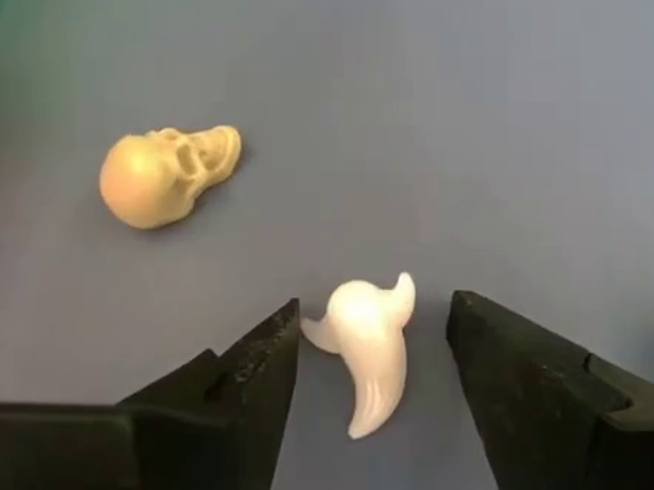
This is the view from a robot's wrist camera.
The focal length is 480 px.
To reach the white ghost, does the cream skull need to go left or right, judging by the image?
Right.
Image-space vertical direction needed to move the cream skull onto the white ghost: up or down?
Down.
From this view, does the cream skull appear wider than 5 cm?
No.
